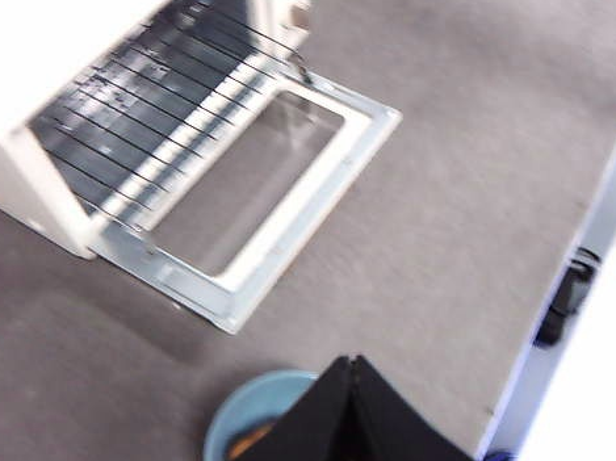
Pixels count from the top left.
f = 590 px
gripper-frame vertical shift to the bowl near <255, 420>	down by 22 cm
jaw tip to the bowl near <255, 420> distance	38 cm
